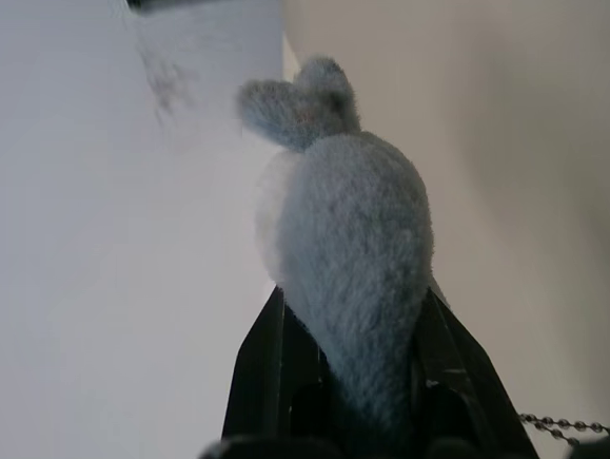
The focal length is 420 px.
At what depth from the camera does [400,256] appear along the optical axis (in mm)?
62

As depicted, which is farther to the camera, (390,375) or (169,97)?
(169,97)

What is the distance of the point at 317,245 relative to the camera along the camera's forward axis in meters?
0.06

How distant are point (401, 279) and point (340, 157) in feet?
0.07

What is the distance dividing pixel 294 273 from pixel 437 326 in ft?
0.08

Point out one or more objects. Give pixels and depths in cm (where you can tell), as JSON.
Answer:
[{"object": "bead chain", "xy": [564, 424]}, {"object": "fuzzy grey-blue tag", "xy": [346, 248], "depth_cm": 6.0}]

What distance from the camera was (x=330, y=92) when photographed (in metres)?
0.08

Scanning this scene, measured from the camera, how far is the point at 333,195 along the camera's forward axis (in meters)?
0.06

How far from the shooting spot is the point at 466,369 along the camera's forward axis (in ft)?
0.20

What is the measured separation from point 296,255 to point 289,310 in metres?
0.01

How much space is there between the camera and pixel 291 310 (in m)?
0.07

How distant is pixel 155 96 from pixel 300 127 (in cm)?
66.0

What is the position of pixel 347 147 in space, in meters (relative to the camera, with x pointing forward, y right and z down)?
(0.068, 0.007, -0.013)

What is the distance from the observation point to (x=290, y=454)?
0.05 meters

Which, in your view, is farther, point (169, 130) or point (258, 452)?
point (169, 130)

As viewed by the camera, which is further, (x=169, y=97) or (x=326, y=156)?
(x=169, y=97)

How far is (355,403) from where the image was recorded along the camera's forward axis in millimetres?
61

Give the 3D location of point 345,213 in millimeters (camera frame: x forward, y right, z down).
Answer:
(61, 6, -2)
